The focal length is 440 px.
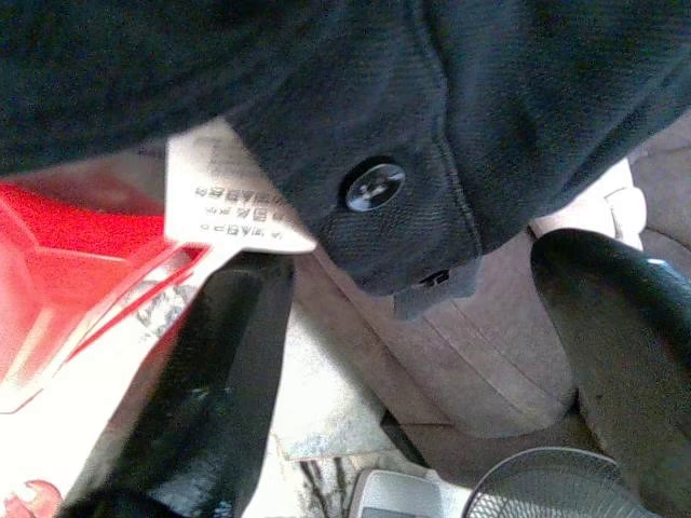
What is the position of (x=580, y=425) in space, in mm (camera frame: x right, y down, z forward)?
(314, 234, 581)

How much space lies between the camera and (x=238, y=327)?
0.066 meters

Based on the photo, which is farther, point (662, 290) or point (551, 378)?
point (551, 378)

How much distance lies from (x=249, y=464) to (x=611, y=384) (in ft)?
0.201

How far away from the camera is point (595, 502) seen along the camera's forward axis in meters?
0.556

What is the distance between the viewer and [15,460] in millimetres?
502

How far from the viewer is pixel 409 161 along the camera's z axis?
0.077 metres

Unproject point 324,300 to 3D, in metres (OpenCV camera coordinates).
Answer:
(-0.035, 0.078, 0.700)

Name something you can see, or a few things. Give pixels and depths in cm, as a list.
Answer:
- black shirt [324,98]: 6.5 cm
- button [373,187]: 7.7 cm
- white care label [233,200]: 7.9 cm

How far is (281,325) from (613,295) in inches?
2.33

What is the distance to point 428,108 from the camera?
0.237ft

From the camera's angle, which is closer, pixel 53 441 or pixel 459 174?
pixel 459 174

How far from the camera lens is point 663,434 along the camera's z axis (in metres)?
0.063

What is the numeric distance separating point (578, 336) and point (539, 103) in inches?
1.77

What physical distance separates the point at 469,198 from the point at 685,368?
4.3 cm

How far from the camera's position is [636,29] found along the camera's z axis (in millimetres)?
65

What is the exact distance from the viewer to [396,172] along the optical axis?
7.7 cm
